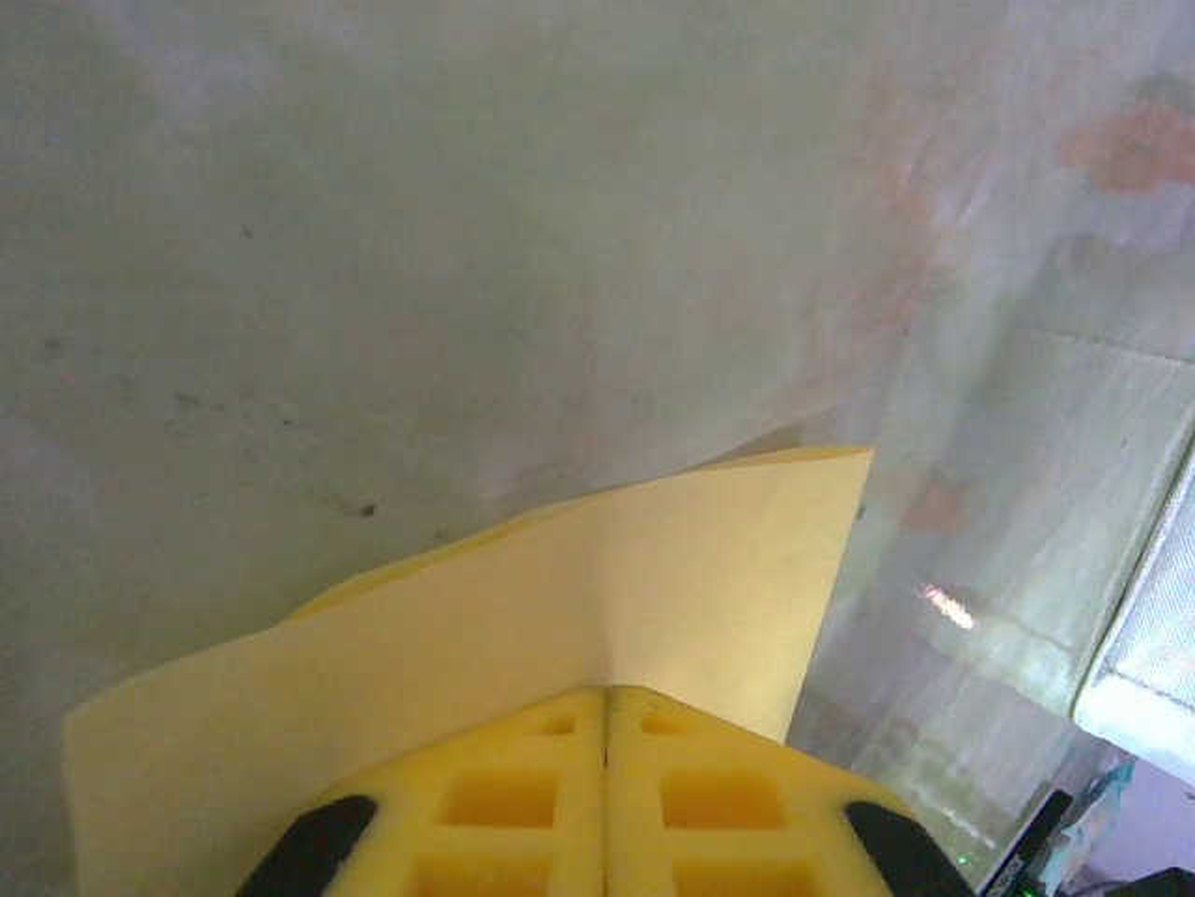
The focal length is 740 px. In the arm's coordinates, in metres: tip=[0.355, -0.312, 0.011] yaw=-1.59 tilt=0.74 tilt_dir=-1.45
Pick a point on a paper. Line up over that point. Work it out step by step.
Paper: pixel (682, 587)
Going straight down, the gripper lands at: (605, 677)
Offset right in the picture ≈ 0.011 m
Offset up in the picture ≈ 0.011 m
Picture right, in the arm's axes = (cos(yaw), sin(yaw)) = (cos(-1.59), sin(-1.59)) = (-0.019, -1.000)
Picture up, in the arm's axes = (-sin(yaw), cos(yaw)) = (1.000, -0.019)
Move = offset right · picture right + offset up · picture up = 0.011 · (-0.019, -1.000) + 0.011 · (1.000, -0.019) = (0.011, -0.011) m
New position = tip + move = (0.355, -0.312) + (0.011, -0.011) = (0.366, -0.323) m
Distance to move = √(0.011² + (-0.011)²) = 0.016 m
Lined up to begin with (within 0.02 m)? 0.016 < 0.02, so yes
